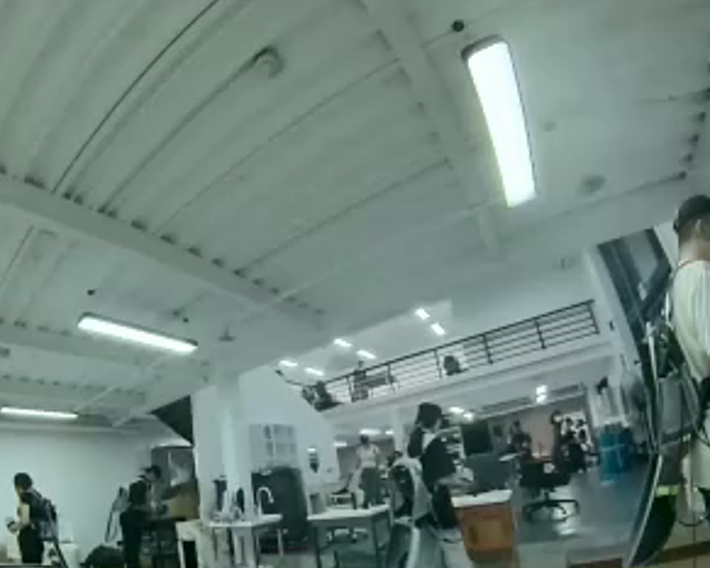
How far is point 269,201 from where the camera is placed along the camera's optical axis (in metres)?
2.353

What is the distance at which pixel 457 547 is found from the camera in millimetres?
1819

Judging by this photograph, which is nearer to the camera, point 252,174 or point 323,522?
point 252,174

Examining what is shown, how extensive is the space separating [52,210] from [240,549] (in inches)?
144.91

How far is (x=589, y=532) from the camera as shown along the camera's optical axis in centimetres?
236.4

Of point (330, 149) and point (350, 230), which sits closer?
point (330, 149)

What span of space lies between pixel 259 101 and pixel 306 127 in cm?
29.0

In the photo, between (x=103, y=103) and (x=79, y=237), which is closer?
(x=103, y=103)

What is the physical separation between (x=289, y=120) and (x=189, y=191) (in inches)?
27.83

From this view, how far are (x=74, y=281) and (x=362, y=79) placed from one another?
94.00 inches

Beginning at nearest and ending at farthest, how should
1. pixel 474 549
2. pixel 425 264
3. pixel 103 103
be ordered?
pixel 103 103
pixel 474 549
pixel 425 264

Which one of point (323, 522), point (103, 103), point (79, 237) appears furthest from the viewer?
point (323, 522)

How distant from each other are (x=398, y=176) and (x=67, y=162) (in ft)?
6.158

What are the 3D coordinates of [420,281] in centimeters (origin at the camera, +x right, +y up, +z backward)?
(61.2, 3.3, -356.9)

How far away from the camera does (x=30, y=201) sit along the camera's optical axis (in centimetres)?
159.5

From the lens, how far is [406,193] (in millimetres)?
2592

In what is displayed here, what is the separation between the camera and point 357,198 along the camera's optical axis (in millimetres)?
2530

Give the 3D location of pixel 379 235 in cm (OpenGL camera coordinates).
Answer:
(18.6, 37.2, -294.6)

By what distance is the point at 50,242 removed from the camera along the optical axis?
2012 millimetres

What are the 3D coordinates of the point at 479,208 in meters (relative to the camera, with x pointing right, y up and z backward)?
(0.798, 0.504, -2.489)

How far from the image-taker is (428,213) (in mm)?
2816

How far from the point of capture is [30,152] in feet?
4.889

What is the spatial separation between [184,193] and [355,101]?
1060 millimetres
